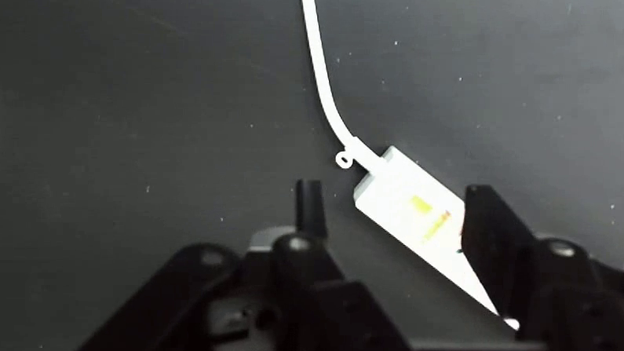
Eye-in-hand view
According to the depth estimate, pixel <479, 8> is 428 millimeters from the camera.
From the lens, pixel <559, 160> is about 457 millimeters away.
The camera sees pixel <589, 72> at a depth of 439 millimeters.
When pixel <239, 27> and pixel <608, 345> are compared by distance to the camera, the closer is pixel <608, 345>.
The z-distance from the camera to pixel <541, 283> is 123 millimeters.
